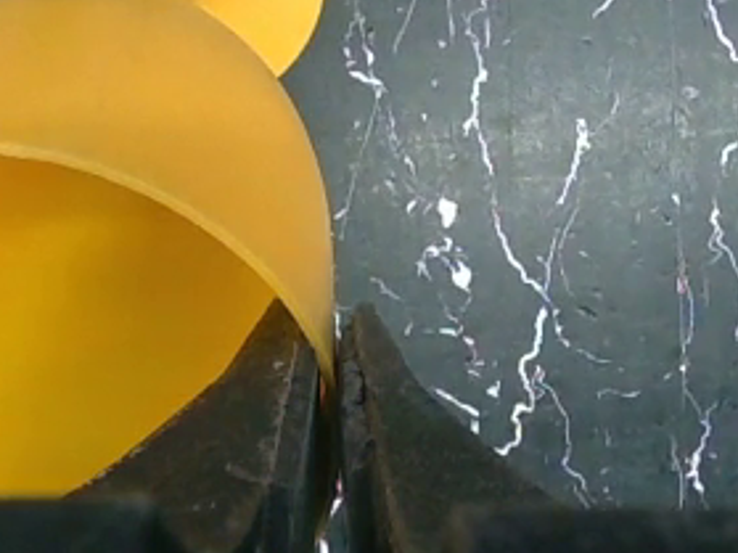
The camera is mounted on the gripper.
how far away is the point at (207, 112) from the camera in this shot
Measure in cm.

~12.9cm.

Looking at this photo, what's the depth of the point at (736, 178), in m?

~0.314m.

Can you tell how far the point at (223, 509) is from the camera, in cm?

~7.5cm.

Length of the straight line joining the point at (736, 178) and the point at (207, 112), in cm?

~22.7cm.

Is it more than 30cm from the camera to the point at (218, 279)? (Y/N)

N.

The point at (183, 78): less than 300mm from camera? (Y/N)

Y.

